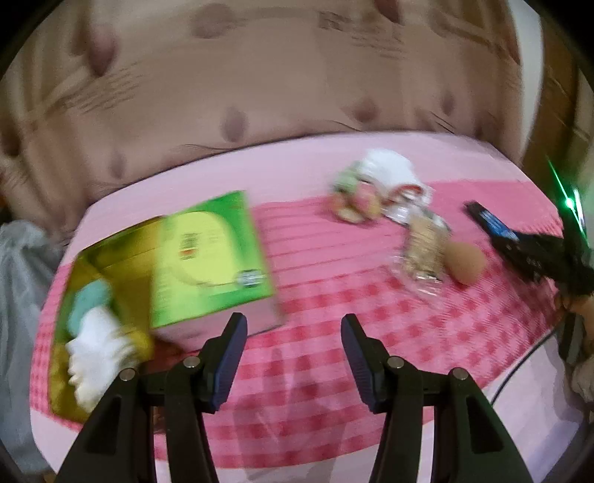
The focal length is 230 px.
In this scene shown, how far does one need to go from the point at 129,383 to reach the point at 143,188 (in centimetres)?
46.5

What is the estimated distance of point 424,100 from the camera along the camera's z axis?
15.08 inches

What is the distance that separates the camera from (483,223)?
0.240 m

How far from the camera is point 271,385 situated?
6.38 inches

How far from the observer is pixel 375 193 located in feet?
0.814

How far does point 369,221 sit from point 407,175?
3.03 inches

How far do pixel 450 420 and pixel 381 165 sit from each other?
0.881 ft

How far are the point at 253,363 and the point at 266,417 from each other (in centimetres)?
4.9

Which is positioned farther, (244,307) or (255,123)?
(255,123)

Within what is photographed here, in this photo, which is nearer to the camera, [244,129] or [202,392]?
[202,392]

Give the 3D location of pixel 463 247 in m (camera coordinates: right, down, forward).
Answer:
(0.175, -0.009, 0.187)

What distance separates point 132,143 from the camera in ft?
1.173

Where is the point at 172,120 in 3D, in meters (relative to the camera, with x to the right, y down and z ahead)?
(-0.240, -0.270, 0.351)

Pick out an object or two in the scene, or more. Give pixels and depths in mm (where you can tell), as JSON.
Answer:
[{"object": "gold tray", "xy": [64, 376]}, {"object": "teal scrunchie", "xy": [87, 305]}, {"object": "green tissue box", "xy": [208, 256], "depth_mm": 169}]

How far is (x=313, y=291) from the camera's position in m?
0.214

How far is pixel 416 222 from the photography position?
233mm

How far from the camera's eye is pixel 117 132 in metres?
0.326

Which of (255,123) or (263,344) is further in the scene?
(255,123)
